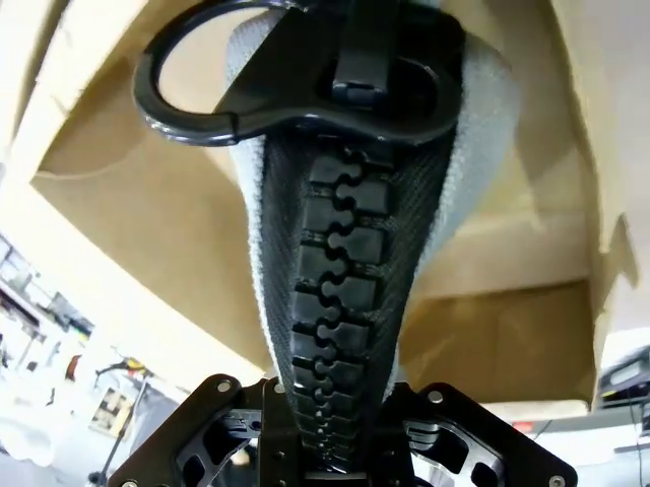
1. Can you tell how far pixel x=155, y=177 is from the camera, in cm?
The camera is 17.8 centimeters from pixel x=155, y=177.
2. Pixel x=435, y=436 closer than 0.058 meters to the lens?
No.
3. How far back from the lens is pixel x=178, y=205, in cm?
I'd say 18.8 centimeters.
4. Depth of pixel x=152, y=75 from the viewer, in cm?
Estimated at 6.3 centimeters.
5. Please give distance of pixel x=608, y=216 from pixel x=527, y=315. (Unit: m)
Looks like 0.151 meters.
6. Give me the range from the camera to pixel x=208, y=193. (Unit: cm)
I'd estimate 20.5 centimeters.
